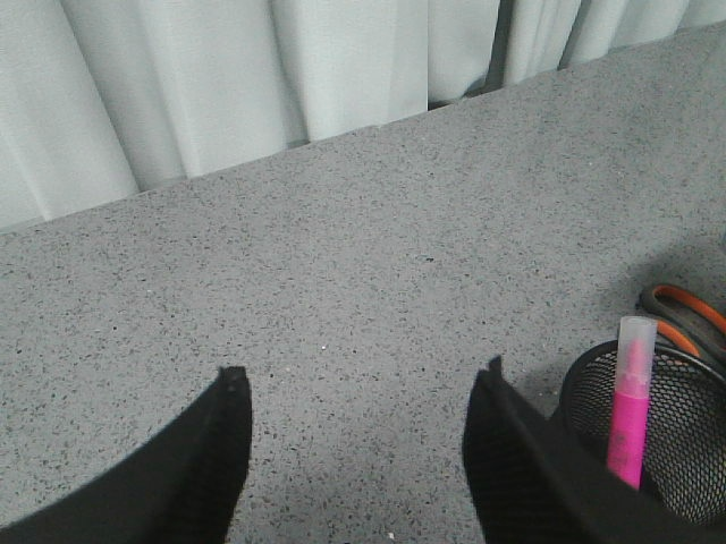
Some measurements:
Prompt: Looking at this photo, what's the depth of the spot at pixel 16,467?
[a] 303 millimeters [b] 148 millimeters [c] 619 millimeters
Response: [a] 303 millimeters

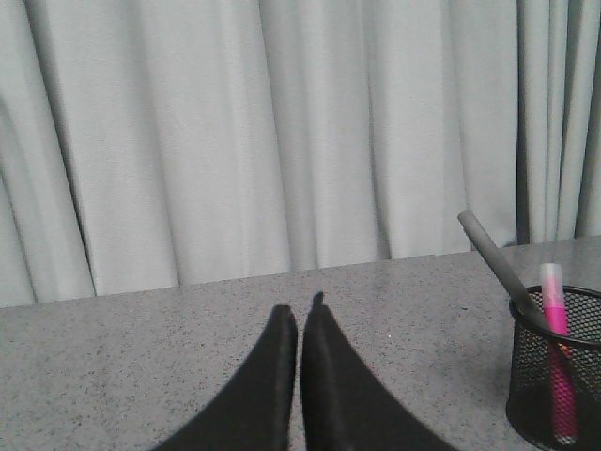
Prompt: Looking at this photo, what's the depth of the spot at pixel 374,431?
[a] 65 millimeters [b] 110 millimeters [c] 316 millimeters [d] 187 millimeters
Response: [a] 65 millimeters

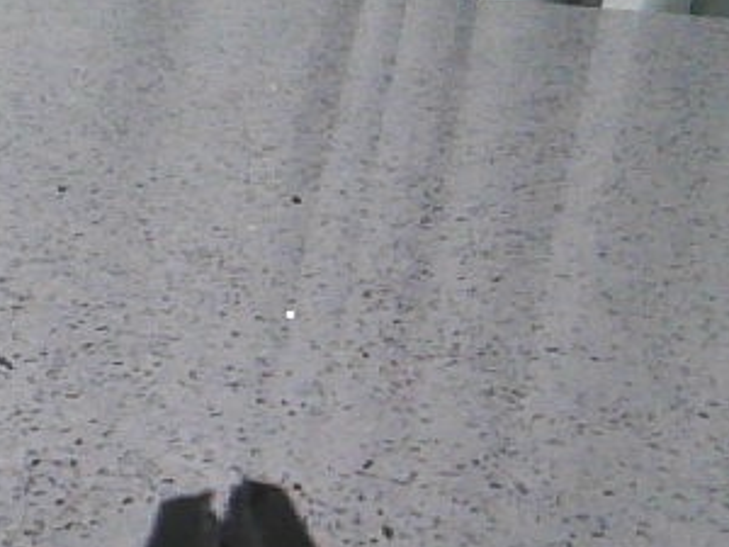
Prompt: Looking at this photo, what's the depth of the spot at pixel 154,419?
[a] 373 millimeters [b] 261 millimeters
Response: [b] 261 millimeters

